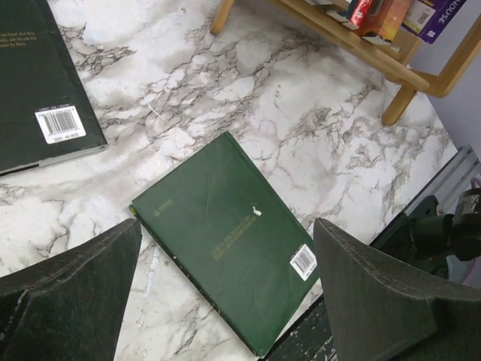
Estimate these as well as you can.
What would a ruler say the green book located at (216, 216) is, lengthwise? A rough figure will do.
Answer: Lengthwise, the green book located at (216, 216) comes in at around 213 mm.
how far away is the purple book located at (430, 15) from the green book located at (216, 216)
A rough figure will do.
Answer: The 3D distance between the green book located at (216, 216) and the purple book located at (430, 15) comes to 369 mm.
